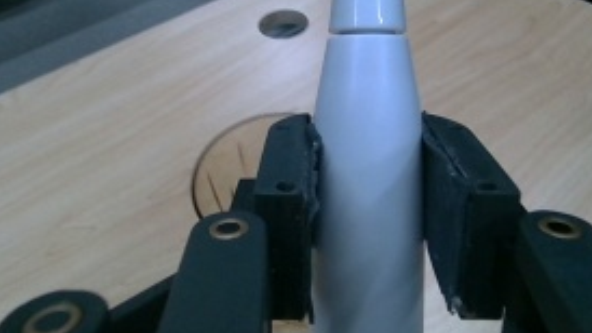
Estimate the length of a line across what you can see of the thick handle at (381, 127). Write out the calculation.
Actual span ≈ 2.1 cm
Edge pixels: (316, 127), (420, 127)
Span in pixels = 420 - 316 = 104 px
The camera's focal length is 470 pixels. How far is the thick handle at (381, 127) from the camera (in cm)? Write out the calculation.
Distance from the camera = focal length × actual span / span in pixels = 470 × 2.1 / 104 = 9.5 cm
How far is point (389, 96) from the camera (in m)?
0.092
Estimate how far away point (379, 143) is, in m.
0.091
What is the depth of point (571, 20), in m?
0.447
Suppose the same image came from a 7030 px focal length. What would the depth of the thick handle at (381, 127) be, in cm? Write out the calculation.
Distance from the camera = focal length × actual span / span in pixels = 7030 × 2.1 / 104 = 142.0 cm
